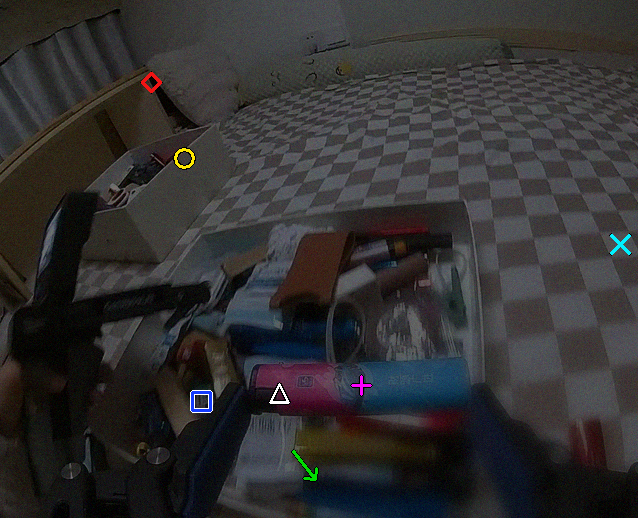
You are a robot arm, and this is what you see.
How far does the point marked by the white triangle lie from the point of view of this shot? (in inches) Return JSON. {"answer_in": 4.2}
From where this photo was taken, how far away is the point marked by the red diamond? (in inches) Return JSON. {"answer_in": 35.3}
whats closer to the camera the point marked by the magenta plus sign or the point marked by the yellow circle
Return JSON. {"answer": "point marked by the magenta plus sign"}
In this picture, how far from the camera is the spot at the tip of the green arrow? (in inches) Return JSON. {"answer_in": 5.8}
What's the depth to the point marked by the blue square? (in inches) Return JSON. {"answer_in": 8.7}
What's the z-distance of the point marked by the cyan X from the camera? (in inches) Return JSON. {"answer_in": 9.0}
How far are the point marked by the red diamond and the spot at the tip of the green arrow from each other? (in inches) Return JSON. {"answer_in": 46.2}
